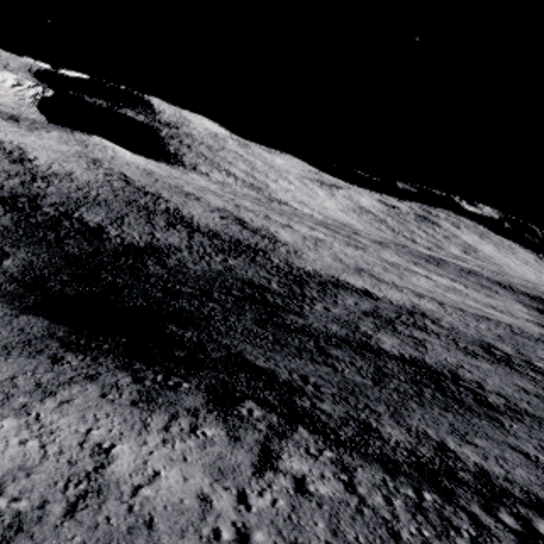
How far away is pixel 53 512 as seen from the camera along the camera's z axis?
45.4 ft

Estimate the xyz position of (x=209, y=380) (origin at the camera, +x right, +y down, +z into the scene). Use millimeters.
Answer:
(-3231, 5835, 28607)

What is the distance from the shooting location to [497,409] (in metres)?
32.7

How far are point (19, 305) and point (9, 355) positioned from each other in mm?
13769

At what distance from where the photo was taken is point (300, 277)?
2758 inches

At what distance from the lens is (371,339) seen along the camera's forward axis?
148ft

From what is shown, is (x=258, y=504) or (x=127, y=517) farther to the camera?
(x=258, y=504)

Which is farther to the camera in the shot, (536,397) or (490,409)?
(536,397)

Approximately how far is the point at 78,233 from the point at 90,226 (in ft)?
15.1

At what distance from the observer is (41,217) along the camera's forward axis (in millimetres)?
69483

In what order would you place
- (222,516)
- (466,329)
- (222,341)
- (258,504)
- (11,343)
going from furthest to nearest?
1. (466,329)
2. (222,341)
3. (11,343)
4. (258,504)
5. (222,516)

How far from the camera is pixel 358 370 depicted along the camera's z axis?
116ft

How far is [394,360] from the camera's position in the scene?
131 feet

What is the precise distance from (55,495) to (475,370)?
3505cm

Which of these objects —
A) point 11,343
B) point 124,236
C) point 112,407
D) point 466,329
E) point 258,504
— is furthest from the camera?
point 124,236

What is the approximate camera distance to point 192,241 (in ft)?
251

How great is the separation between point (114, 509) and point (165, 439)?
5425mm

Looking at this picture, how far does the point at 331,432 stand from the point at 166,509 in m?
10.4

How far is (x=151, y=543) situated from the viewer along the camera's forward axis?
13.3 metres

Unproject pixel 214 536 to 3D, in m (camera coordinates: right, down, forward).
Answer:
(-1.49, 7.04, 14.12)

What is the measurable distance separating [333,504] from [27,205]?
66.6 metres

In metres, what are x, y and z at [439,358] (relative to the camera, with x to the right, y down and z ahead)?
(13.81, 7.20, 43.33)
